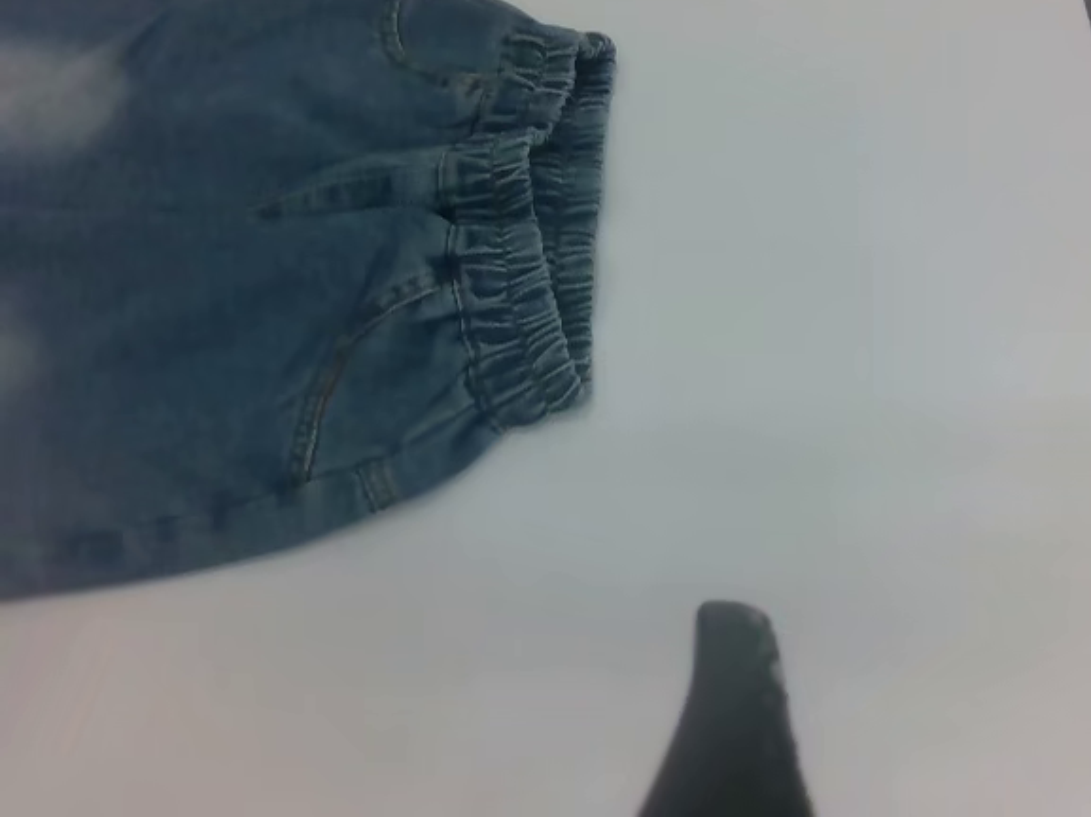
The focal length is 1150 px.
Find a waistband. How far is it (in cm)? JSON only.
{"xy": [520, 269], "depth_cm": 51.0}
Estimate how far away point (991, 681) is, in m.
0.403
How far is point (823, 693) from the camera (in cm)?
40.7
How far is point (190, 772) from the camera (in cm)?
41.5
